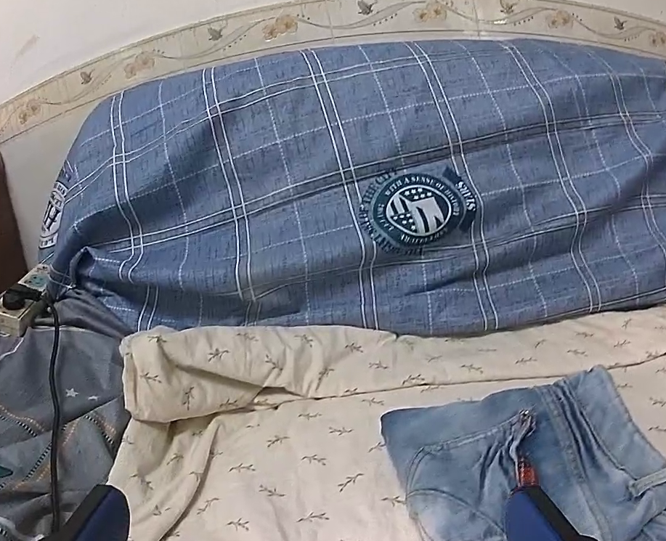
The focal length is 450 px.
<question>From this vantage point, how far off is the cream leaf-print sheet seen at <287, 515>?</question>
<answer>approximately 0.338 m</answer>
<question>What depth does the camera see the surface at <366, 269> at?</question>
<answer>approximately 0.577 m</answer>
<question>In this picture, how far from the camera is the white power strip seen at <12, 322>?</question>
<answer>approximately 0.504 m</answer>
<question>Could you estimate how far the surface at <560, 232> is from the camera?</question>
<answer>approximately 0.567 m</answer>
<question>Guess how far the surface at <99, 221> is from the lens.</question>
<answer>approximately 0.573 m</answer>
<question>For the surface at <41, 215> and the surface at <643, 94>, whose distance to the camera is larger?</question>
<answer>the surface at <41, 215></answer>
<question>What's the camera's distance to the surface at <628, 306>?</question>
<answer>approximately 0.537 m</answer>
